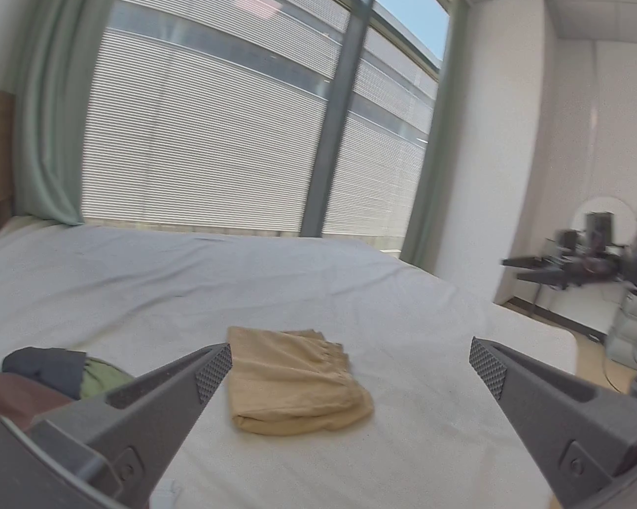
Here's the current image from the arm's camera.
How far would I have to move to get from point (285, 123) to point (226, 18) in a straight line?
1) 0.33 meters
2) 1.42 meters
3) 0.68 meters
=> 3) 0.68 meters
How far would I have to move to get from point (447, 59) to point (267, 169) in a straight line?
1) 1.85 meters
2) 5.85 meters
3) 3.29 meters
4) 1.04 meters
=> 1) 1.85 meters
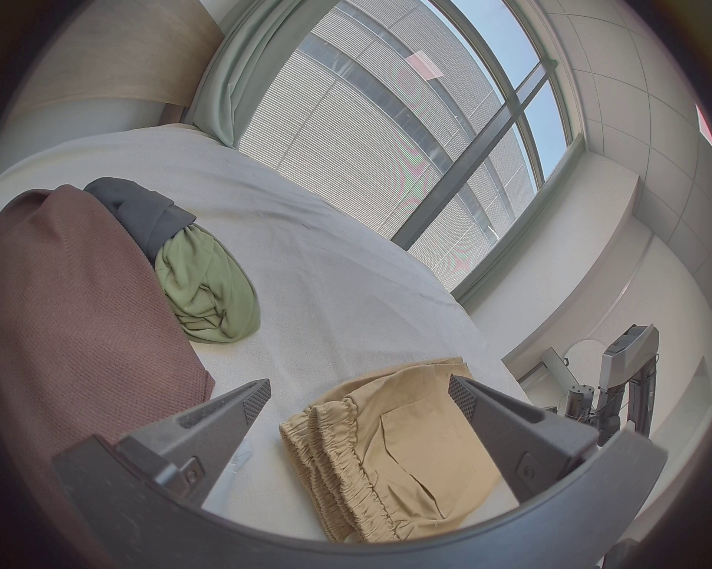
How far would I have to move to get from point (371, 346) to point (381, 439) in a straight line?
1) 0.06 meters
2) 0.09 meters
3) 0.24 meters
4) 0.15 meters
=> 4) 0.15 meters
How far would I have to move to get from point (480, 310) to point (388, 158) in a straight line?
1) 2.80 meters
2) 1.06 meters
3) 1.72 meters
4) 0.65 meters
=> 3) 1.72 meters
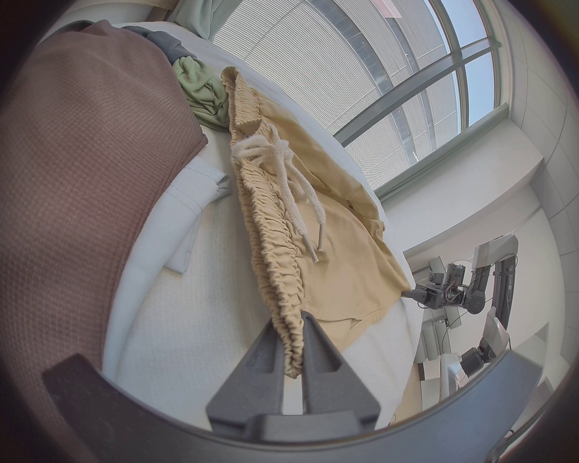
How far would I have to move to get from point (174, 171) to point (168, 240) in a straight line?
1) 0.05 meters
2) 0.09 meters
=> 1) 0.05 meters
How far would I have to move to get from point (233, 258) to point (258, 202) in a straight line?
=> 0.05 meters
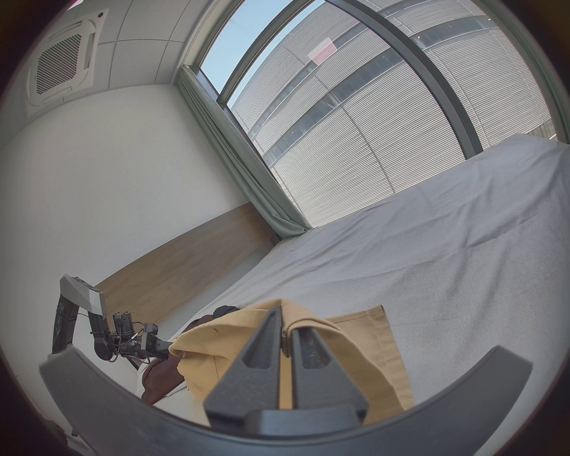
How far would I have to move to get from point (183, 216) to point (163, 120) in a straight line?
1) 1.74 meters
2) 1.07 meters
=> 2) 1.07 meters
How far would I have to move to get from point (203, 303) to point (408, 332) in a straight line?
1) 1.05 meters
2) 0.58 meters
3) 3.46 meters
4) 1.91 meters
=> 1) 1.05 meters
